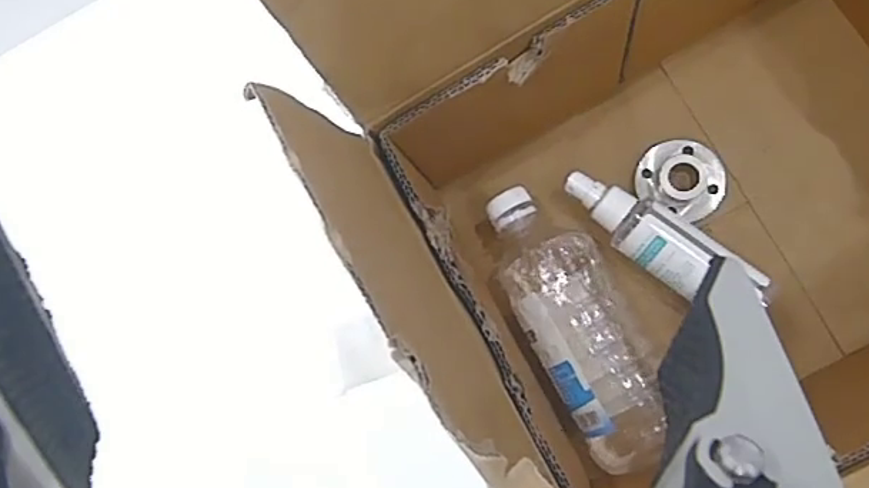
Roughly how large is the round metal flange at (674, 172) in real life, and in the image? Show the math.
Actual size: about 5.8 cm
Edges: (642, 156), (724, 197)
Size in pixels = sqrt((724 - 642)^2 + (197 - 156)^2) = 92 px
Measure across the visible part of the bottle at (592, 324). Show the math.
Actual size: about 6.0 cm
Edges: (535, 353), (625, 309)
Size in pixels = sqrt((625 - 535)^2 + (353 - 309)^2) = 100 px
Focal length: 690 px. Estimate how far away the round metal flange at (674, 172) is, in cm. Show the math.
Distance from the camera = focal length * actual size / size in pixels = 690 * 5.8 / 92 = 43.5 cm
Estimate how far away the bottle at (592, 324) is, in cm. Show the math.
Distance from the camera = focal length * actual size / size in pixels = 690 * 6.0 / 100 = 41.4 cm
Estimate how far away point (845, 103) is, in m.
0.432
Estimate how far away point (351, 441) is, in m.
0.490
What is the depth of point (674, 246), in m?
0.421
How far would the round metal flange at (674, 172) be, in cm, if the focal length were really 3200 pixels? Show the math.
Distance from the camera = focal length * actual size / size in pixels = 3200 * 5.8 / 92 = 201.7 cm
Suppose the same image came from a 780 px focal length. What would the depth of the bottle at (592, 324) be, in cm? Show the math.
Distance from the camera = focal length * actual size / size in pixels = 780 * 6.0 / 100 = 46.8 cm
